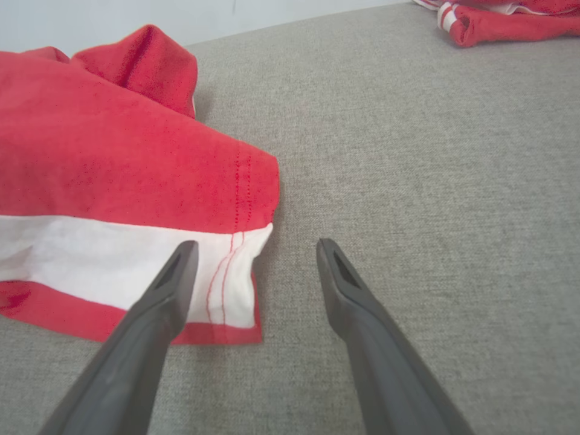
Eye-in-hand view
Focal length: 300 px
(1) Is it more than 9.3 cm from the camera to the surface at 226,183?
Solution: Yes
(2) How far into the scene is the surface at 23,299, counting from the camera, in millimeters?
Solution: 130
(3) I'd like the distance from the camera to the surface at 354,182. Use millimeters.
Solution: 145
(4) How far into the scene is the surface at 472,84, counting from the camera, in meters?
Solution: 0.188
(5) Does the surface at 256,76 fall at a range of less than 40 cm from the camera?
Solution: Yes
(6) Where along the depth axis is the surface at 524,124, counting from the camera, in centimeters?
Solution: 15.9
